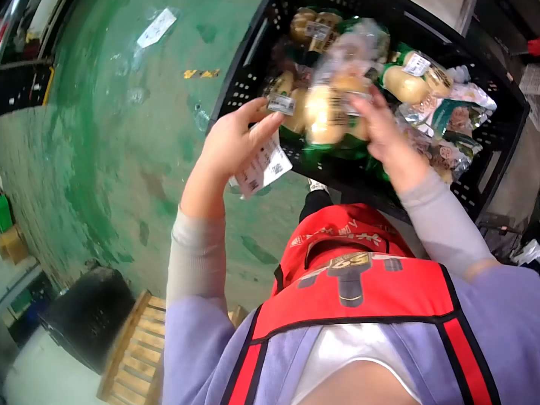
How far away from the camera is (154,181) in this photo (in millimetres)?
1393

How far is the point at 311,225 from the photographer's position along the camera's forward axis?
0.733 meters

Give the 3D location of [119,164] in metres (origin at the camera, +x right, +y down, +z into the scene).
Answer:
(-1.078, -0.272, 1.388)

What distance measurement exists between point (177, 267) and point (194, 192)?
0.354 feet

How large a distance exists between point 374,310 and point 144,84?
1565 mm

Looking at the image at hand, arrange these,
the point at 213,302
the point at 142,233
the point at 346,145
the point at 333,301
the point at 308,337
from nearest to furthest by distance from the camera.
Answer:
the point at 308,337
the point at 333,301
the point at 213,302
the point at 346,145
the point at 142,233

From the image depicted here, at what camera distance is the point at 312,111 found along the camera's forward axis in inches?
12.66

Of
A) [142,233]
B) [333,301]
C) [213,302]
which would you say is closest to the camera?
[333,301]

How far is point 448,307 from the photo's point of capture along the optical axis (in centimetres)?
15.6

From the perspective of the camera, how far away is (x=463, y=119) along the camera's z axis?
1.116ft

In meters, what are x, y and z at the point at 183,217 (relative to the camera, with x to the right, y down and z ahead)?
(-0.113, 0.019, 0.286)

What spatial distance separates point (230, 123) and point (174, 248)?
7.14 inches

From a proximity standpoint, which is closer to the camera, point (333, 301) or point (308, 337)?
point (308, 337)

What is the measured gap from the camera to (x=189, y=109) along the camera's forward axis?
1.185 meters

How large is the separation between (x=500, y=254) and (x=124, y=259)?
9.544ft

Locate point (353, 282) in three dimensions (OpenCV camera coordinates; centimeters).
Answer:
(9.0, 8.8, 23.1)

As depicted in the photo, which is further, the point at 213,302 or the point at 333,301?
the point at 213,302

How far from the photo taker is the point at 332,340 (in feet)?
0.612

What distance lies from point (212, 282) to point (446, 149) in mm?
498

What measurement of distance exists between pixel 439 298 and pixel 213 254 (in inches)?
10.99

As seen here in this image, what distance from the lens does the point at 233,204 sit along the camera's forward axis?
1339mm

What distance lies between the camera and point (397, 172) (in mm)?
318
